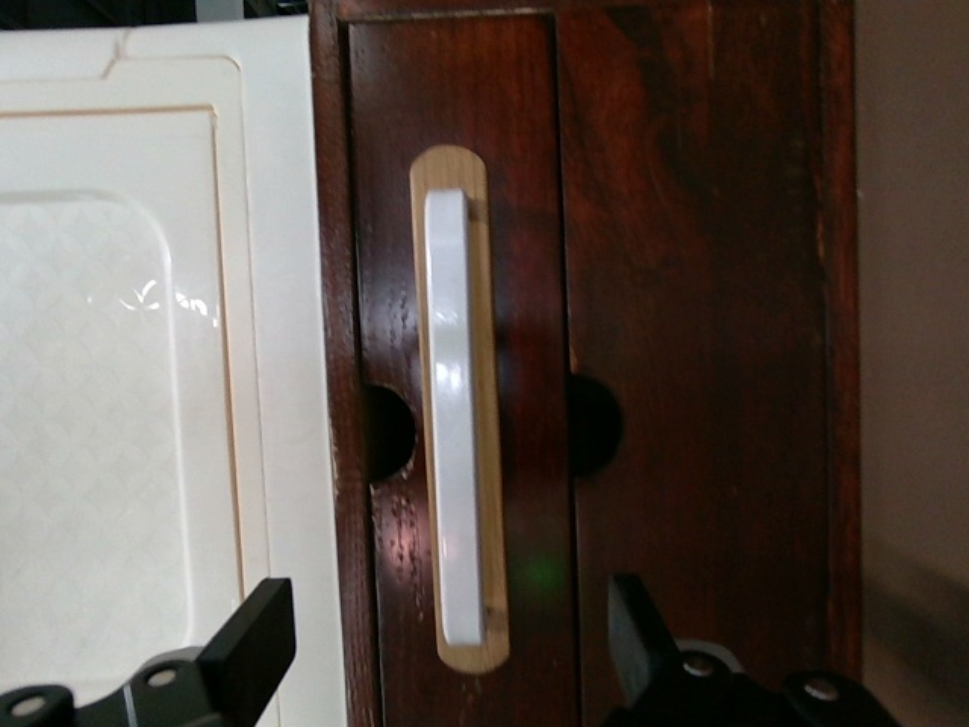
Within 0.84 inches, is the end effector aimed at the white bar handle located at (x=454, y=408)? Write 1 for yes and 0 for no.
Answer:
0
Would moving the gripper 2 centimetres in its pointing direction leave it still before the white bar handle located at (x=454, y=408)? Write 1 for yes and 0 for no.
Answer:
1
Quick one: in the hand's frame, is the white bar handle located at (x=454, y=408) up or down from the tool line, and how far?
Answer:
up by 1.3 inches
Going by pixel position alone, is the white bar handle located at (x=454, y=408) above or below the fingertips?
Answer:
above
